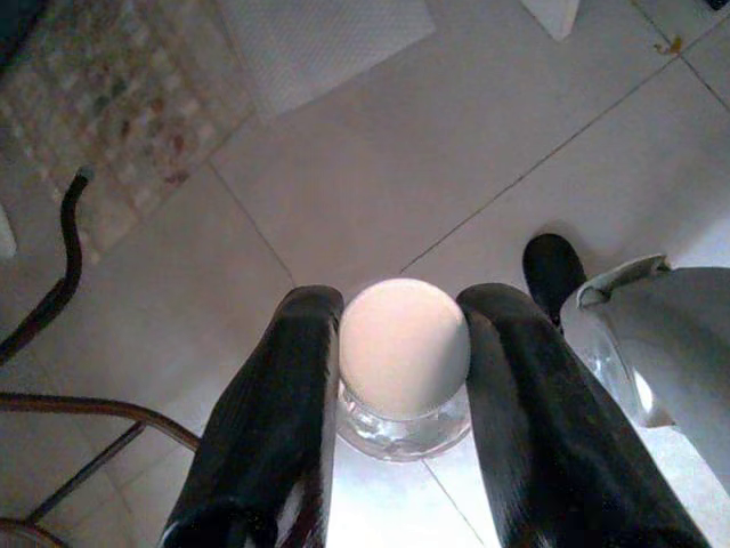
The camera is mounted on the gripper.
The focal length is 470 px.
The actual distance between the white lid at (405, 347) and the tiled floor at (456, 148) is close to 579 mm.
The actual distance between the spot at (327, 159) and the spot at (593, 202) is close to 368 mm.
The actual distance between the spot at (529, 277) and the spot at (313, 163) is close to 351 mm.
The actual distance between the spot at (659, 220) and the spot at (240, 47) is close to 637 mm.
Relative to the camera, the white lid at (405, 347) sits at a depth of 86 mm.
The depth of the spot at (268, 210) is 730 mm.
